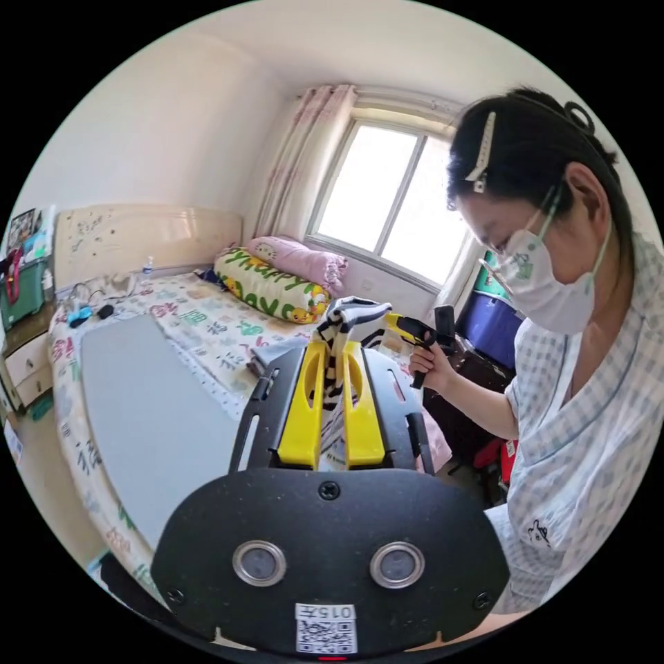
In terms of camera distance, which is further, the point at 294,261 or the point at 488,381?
the point at 294,261

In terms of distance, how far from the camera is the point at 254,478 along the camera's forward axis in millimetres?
48

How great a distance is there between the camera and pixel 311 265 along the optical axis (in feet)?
4.319

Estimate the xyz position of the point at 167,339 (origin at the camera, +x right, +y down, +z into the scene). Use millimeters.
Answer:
(-806, 5, 718)

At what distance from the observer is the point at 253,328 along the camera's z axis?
3.557ft

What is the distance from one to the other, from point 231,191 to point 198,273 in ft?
3.291

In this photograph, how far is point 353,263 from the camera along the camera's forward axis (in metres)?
1.691

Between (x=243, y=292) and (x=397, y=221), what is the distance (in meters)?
1.519

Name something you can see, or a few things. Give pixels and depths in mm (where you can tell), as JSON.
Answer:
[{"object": "bed", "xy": [207, 325], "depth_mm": 941}, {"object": "striped short sleeve", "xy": [346, 321]}]

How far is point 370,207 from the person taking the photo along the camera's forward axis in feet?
5.400

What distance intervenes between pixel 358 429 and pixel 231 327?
1.125 metres

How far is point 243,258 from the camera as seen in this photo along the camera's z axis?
1.404m

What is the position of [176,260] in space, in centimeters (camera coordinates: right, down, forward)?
(-149.1, -72.9, 134.4)

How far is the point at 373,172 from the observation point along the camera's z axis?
1483 mm

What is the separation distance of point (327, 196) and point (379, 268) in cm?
96.5

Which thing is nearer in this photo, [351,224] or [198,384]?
[198,384]

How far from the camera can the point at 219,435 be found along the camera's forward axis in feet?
1.585

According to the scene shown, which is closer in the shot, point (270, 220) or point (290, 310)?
point (290, 310)
